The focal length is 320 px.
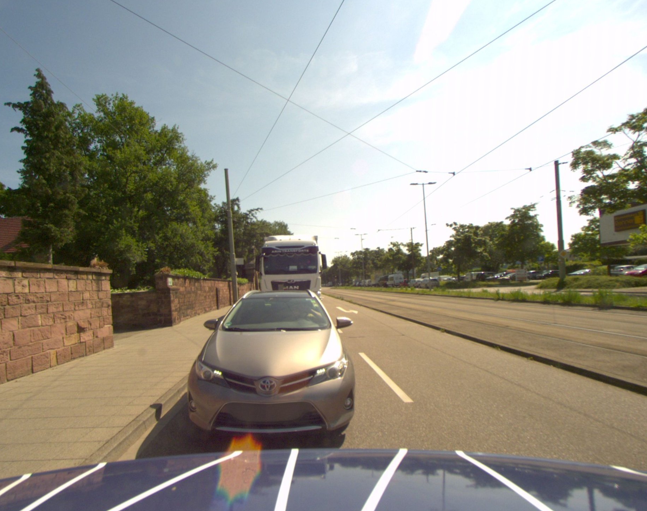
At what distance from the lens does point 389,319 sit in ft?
46.7

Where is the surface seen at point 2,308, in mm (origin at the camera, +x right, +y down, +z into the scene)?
(-5145, 835, 4611)

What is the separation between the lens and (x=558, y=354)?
6.64 meters

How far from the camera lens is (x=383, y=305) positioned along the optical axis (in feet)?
69.7

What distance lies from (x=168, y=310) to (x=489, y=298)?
17.5 meters

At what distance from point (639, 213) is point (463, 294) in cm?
1841

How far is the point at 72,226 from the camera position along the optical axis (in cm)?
1454

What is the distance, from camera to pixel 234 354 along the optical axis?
3.36 m

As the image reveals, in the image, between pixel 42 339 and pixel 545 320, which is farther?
pixel 545 320

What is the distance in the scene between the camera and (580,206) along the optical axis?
23.3 meters

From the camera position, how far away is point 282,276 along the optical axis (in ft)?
41.4

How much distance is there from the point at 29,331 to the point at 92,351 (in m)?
1.79

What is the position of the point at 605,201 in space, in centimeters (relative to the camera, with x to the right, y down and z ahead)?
(1681, -305, 2151)

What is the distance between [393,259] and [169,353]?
6359 cm

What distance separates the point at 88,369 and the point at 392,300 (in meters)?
21.5

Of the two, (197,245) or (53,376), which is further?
(197,245)

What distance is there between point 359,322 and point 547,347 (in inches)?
282

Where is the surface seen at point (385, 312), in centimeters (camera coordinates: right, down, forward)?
(298, 294, 1622)

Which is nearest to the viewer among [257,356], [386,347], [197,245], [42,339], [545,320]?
[257,356]

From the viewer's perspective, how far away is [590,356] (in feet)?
21.4

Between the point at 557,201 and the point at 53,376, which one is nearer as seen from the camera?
the point at 53,376

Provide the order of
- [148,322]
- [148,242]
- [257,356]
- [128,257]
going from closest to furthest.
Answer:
[257,356]
[148,322]
[128,257]
[148,242]

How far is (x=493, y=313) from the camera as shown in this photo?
44.7 feet
